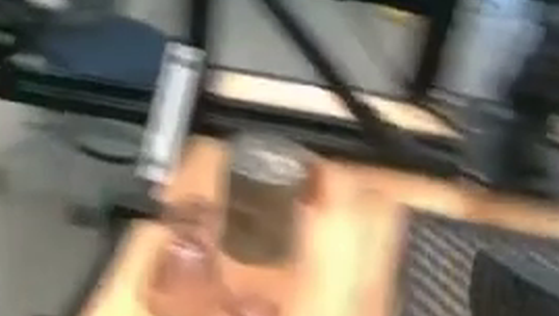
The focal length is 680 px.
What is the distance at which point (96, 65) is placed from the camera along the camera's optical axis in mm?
786

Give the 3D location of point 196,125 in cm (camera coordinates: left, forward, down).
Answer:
(9.6, 75.9, -3.7)

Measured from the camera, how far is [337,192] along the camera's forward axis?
27.71 inches

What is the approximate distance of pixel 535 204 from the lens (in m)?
0.722

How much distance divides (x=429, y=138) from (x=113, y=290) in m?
0.396

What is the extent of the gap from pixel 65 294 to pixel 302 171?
0.222 metres

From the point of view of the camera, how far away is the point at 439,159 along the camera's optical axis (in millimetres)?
748

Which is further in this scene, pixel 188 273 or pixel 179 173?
pixel 179 173

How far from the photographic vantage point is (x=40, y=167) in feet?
6.502

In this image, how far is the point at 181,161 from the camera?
27.92 inches

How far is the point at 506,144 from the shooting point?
2.262ft

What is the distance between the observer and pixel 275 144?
0.599 m

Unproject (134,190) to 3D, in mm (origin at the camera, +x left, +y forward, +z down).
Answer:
(143, 647, 31)

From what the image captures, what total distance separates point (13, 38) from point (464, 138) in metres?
0.510

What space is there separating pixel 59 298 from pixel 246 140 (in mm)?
207

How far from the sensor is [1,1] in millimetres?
711

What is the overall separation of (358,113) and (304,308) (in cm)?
27.0

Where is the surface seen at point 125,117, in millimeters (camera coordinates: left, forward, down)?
(179, 763, -47)

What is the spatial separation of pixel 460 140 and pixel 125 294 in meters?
0.402
